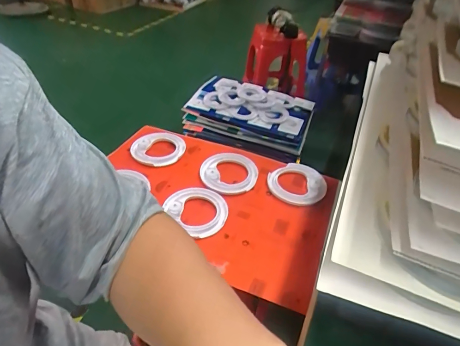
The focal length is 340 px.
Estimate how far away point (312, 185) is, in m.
0.79
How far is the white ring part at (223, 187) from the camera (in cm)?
81.0
